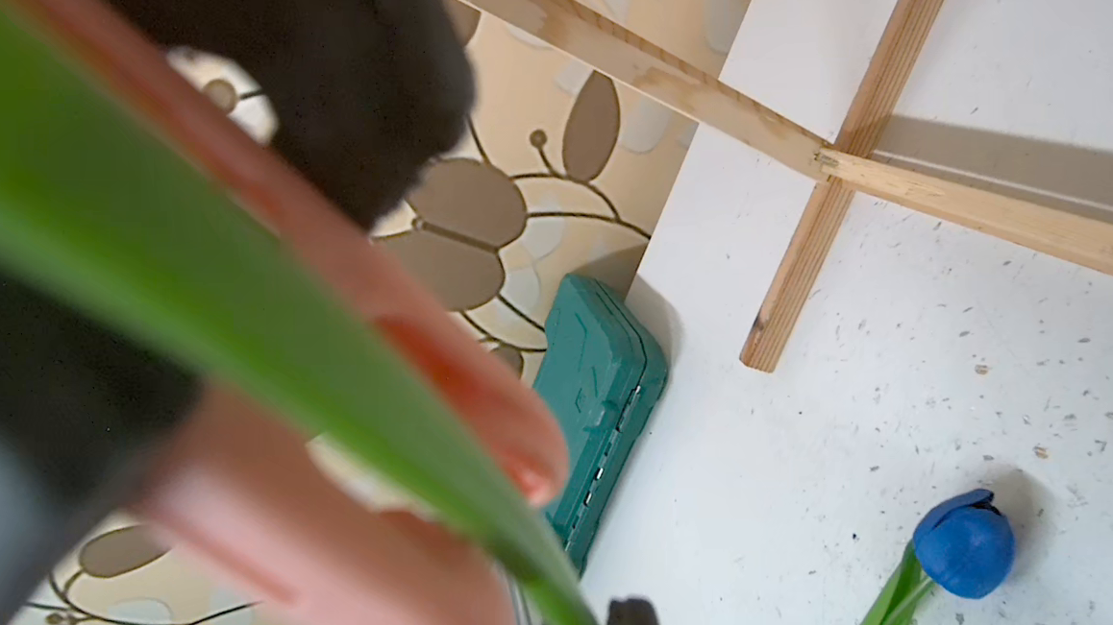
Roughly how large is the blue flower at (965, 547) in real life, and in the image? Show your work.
Physical size ≈ 3.9 cm
Edge pixels: (925, 570), (1009, 524)
Size in pixels = √((1009 - 925)² + (570 - 524)²) = 96 px
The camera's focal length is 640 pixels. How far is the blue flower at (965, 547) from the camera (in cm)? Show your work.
Depth = focal length · physical size / size in pixels = 640 · 3.9 / 96 = 26.0 cm
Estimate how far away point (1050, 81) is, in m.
0.324
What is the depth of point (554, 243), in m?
0.689
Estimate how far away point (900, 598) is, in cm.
31.4
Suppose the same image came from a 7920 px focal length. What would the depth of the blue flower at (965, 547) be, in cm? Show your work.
Depth = focal length · physical size / size in pixels = 7920 · 3.9 / 96 = 321.8 cm
